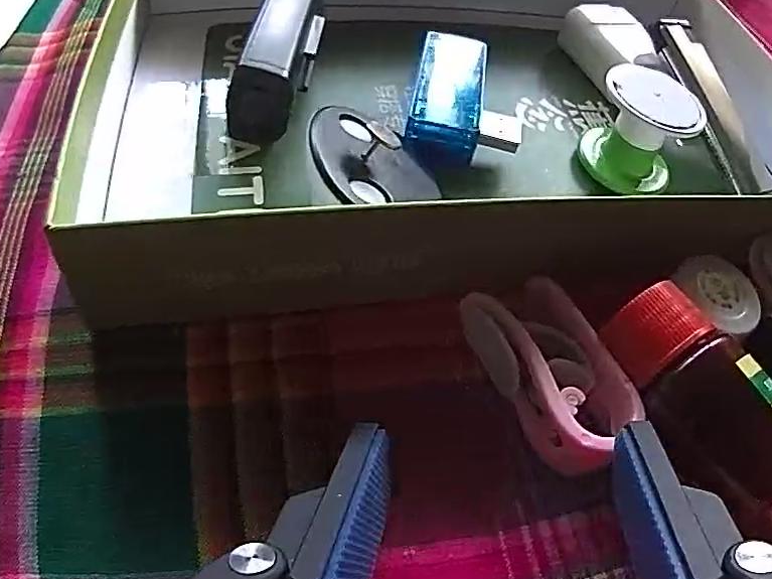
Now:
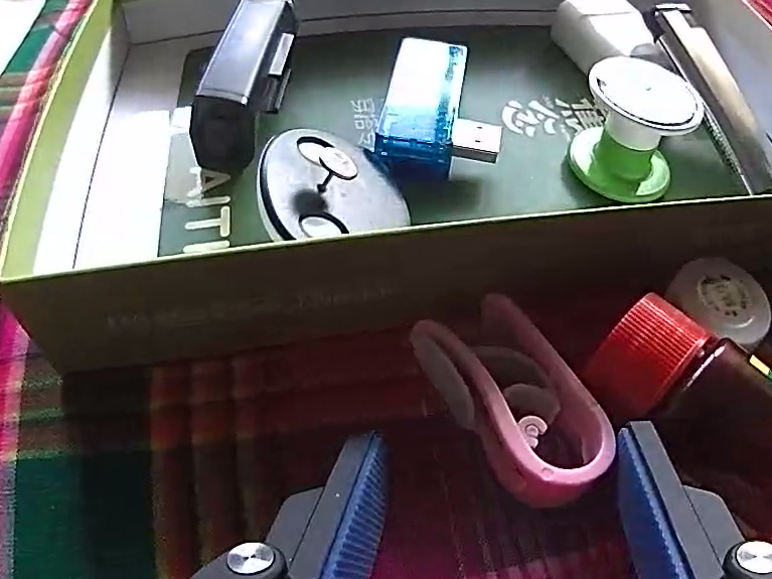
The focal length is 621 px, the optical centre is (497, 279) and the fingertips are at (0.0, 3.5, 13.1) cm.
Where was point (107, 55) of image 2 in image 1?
[133, 21]
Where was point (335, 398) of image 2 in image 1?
[372, 363]
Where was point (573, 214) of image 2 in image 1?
[597, 199]
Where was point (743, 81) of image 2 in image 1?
[735, 94]
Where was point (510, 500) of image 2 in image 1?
[540, 465]
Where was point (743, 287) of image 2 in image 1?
[736, 282]
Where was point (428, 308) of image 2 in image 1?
[465, 280]
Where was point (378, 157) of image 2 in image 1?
[408, 140]
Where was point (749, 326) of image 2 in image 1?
[742, 318]
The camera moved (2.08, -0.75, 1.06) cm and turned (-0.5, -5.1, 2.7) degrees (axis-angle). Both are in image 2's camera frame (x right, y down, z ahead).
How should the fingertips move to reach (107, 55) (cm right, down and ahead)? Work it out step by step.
In image 1: (133, 21)
Lens distortion: too large to triangulate
Estimated depth ≈ 17.4 cm
Right of the camera ≈ -13.5 cm
Down from the camera ≈ -7.7 cm
Offset = (right, down, depth) − fingertips = (-13.5, -7.7, 17.4) − (0.0, 3.5, 13.1) = (-13.5, -11.2, 4.3) cm
Would closing now pinch that exact spot? no
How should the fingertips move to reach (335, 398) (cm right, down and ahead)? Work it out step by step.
In image 1: (372, 363)
Lens distortion: small
Without the rotation = (372, 363) rotated by (0.5, 5.1, -2.7) degrees = (433, 361)
Disparity in x = 433 − 335 = 98 px
Pixels from centre = 433 − 497 = -64 px
Depth = (focal length × move right − pixels from centre × move ahead) / disparity = (621 × 2.08 − (-64) × 1.06) / 98 = (1291.68 − (-67.84)) / 98 = 1359.52 / 98 = 13.9 cm
Right of the camera ≈ -3.8 cm
Down from the camera ≈ 2.8 cm
Offset = (right, down, depth) − fingertips = (-3.8, 2.8, 13.9) − (0.0, 3.5, 13.1) = (-3.8, -0.7, 0.8) cm
Would closing now pinch that exact spot? maybe
